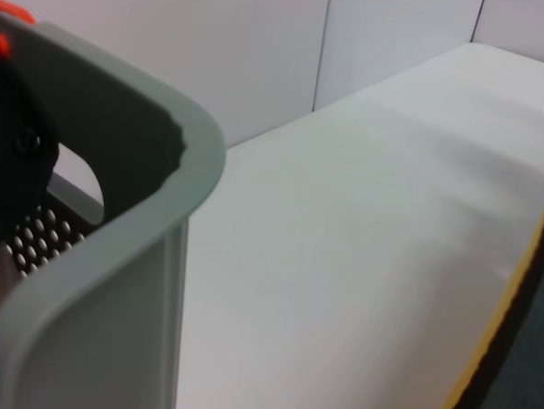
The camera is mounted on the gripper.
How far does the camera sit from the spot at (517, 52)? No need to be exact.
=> Depth: 78 cm.
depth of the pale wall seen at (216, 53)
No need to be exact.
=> About 42 cm.
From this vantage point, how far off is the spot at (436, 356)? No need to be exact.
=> The camera is 33 cm from the spot at (436, 356).
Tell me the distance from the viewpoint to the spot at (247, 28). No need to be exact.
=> Its depth is about 43 cm.
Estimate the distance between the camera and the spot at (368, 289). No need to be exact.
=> Estimated at 37 cm.
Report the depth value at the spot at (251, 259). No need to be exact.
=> I'd say 38 cm.
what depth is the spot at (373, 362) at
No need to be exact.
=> I'd estimate 32 cm.
